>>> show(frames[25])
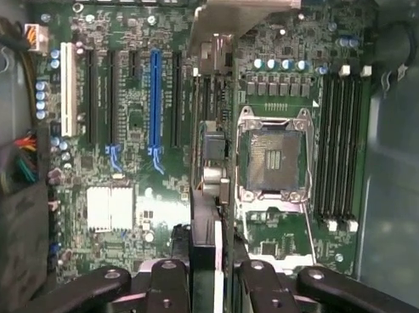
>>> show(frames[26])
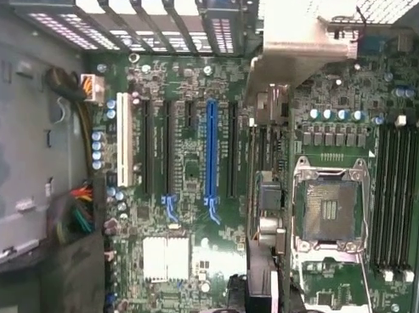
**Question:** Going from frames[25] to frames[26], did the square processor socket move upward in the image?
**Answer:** no

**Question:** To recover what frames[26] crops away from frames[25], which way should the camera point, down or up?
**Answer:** down

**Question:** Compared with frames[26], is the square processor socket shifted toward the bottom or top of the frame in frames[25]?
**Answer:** top

